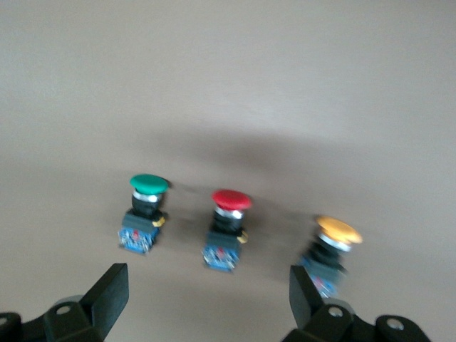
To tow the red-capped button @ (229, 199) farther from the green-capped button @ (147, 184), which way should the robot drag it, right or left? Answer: Right.
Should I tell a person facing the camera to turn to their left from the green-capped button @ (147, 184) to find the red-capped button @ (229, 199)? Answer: Yes.
